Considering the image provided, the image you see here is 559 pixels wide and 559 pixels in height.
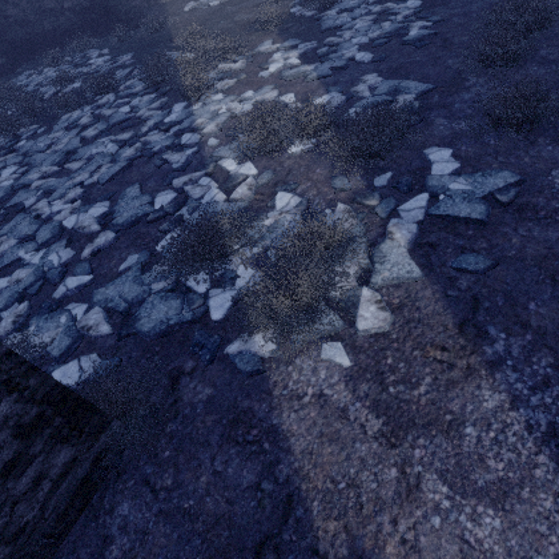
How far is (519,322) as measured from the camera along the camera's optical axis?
319 centimetres

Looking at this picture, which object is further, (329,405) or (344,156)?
(344,156)

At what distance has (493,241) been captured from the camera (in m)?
3.82

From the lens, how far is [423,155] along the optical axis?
5063mm

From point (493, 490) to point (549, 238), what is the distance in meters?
2.31

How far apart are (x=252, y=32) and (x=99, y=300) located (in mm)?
9507

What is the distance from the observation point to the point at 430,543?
98.0 inches

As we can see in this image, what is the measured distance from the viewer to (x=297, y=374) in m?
3.61

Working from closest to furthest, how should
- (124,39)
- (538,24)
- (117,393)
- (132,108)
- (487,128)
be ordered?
1. (117,393)
2. (487,128)
3. (538,24)
4. (132,108)
5. (124,39)

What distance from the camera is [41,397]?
10.1 ft

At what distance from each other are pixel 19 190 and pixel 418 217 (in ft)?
23.7

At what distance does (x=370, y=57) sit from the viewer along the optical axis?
7.67 meters

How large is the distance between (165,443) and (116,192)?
474cm

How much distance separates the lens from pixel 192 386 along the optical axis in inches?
154

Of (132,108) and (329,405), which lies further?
(132,108)

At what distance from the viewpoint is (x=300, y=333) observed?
3519 millimetres

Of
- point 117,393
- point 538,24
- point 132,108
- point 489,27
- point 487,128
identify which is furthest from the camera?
point 132,108

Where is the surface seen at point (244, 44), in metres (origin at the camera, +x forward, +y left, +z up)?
(10.88, 0.85, 6.05)

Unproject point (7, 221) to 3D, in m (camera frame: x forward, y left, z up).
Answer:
(7.60, 4.38, 0.98)

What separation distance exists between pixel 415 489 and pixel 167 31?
16023 millimetres

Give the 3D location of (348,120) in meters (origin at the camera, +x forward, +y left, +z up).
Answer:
(5.59, -0.94, 2.16)

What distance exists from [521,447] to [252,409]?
1.99 metres

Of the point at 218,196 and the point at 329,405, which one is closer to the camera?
the point at 329,405
